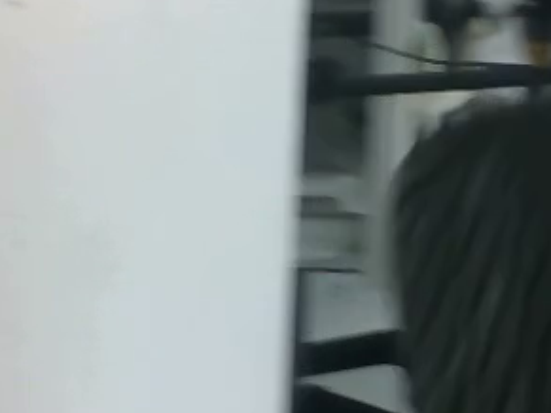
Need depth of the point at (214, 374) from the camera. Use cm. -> about 65.2 centimetres
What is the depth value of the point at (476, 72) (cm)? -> about 104.6 centimetres
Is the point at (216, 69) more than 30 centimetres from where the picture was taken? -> yes
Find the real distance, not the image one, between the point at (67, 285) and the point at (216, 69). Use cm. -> about 20.6 centimetres
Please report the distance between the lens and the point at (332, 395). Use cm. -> about 169.3 centimetres
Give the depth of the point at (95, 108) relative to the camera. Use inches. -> about 19.1 inches
